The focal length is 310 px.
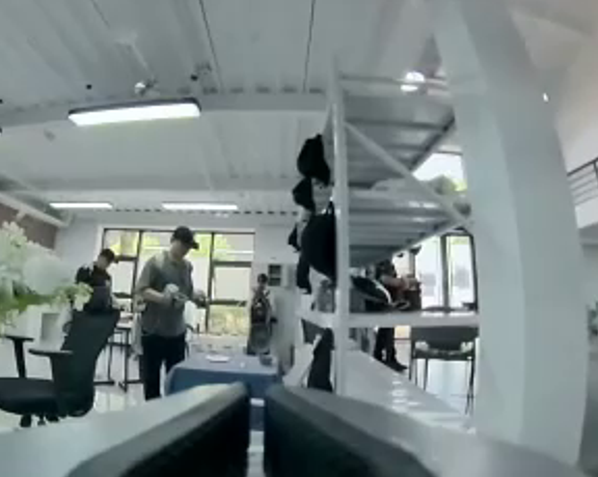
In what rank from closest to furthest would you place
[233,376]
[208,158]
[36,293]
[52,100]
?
[36,293] → [233,376] → [52,100] → [208,158]

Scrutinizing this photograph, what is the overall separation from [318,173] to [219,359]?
4.859 ft

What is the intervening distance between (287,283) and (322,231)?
391.5cm

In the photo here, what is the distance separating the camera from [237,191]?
448.8 cm

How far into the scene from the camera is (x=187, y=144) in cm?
357.1

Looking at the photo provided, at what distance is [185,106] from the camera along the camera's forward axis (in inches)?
88.94

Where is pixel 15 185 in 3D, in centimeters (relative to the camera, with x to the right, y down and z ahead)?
(-456.2, -84.3, 385.3)

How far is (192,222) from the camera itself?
4.756m

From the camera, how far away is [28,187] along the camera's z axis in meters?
3.914

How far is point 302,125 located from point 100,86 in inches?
81.68

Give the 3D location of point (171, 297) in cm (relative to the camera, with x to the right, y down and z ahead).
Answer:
(-94.4, 44.9, 219.4)

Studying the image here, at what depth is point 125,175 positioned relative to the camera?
13.985 feet

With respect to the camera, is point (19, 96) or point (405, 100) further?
point (19, 96)

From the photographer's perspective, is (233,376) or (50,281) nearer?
(50,281)

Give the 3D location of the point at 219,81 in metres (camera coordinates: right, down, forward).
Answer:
(-0.686, -1.392, 2.522)

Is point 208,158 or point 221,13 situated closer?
point 221,13

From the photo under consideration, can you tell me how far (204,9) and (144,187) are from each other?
3111 mm

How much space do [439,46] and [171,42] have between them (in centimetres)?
191.8

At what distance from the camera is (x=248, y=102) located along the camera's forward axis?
2.659 metres

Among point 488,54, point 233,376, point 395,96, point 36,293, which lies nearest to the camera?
point 36,293

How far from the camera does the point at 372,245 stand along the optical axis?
196.7 centimetres

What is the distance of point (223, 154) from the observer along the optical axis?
12.725ft

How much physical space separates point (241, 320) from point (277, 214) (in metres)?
1.813
